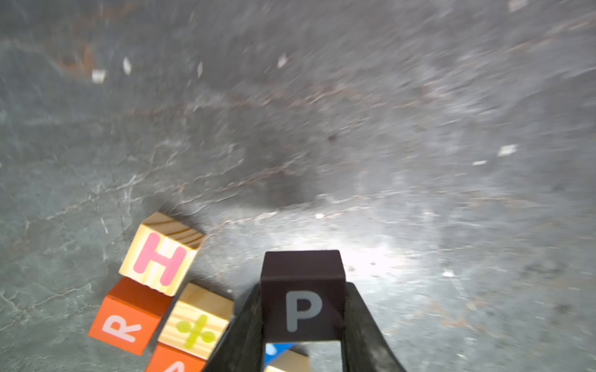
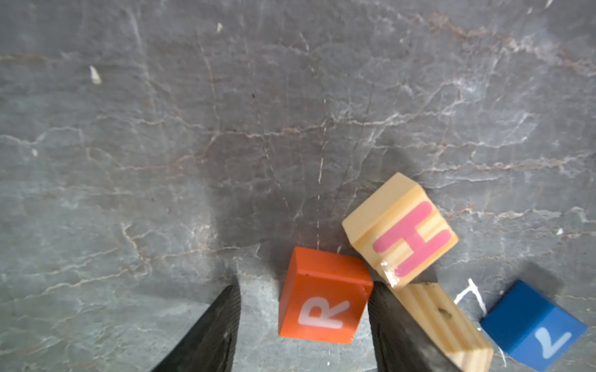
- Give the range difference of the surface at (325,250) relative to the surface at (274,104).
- 2.0 centimetres
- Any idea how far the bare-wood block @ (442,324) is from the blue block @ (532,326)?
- 5.2 centimetres
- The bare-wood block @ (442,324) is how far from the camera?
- 8.6 centimetres
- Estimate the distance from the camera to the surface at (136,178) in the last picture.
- 8.1 centimetres
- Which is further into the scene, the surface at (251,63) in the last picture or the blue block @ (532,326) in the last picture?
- the blue block @ (532,326) in the last picture
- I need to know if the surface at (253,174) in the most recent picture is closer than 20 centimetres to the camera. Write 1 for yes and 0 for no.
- 1
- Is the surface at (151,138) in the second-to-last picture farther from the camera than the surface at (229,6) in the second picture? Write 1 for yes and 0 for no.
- 1
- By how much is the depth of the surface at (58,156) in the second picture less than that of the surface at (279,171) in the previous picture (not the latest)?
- 4.5 centimetres
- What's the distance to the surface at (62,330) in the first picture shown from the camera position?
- 14.7 centimetres
